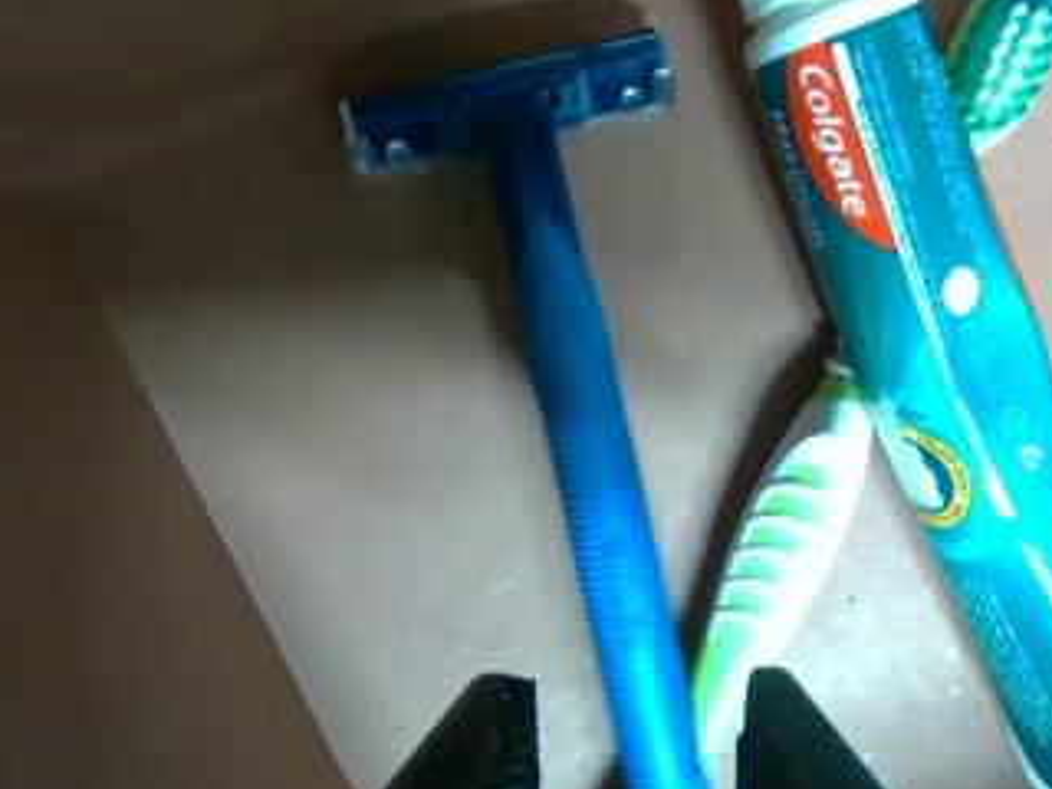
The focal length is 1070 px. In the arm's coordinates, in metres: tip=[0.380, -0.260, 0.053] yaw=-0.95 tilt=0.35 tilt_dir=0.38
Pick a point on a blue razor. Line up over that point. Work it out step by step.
Blue razor: pixel (494, 113)
Spot straight below the gripper: (573, 573)
Offset right in the image ≈ -0.010 m
Offset up in the image ≈ 0.058 m
Image right, in the arm's axes = (cos(yaw), sin(yaw)) = (cos(-0.95), sin(-0.95)) = (0.582, -0.813)
Image up, in the arm's axes = (-sin(yaw), cos(yaw)) = (0.813, 0.582)
Move = offset right × image right + offset up × image up = -0.010 × (0.582, -0.813) + 0.058 × (0.813, 0.582) = (0.041, 0.042) m
Target = tip + move = (0.380, -0.260) + (0.041, 0.042) = (0.421, -0.218) m
Distance to move = √(0.041² + 0.042²) = 0.059 m
Lined up before moving (within 0.02 m)? 0.059 ≥ 0.02, so no
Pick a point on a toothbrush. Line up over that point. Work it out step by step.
Toothbrush: pixel (1007, 44)
Spot straight below the gripper: (573, 573)
Offset right in the image ≈ 0.055 m
Offset up in the image ≈ 0.068 m
Image right, in the arm's axes = (cos(yaw), sin(yaw)) = (cos(-0.95), sin(-0.95)) = (0.582, -0.813)
Image up, in the arm's axes = (-sin(yaw), cos(yaw)) = (0.813, 0.582)
Move = offset right × image right + offset up × image up = 0.055 × (0.582, -0.813) + 0.068 × (0.813, 0.582) = (0.087, -0.005) m
Target = tip + move = (0.380, -0.260) + (0.087, -0.005) = (0.467, -0.265) m
Distance to move = √(0.087² + (-0.005)²) = 0.087 m
Lined up before moving (within 0.02 m)? 0.087 ≥ 0.02, so no
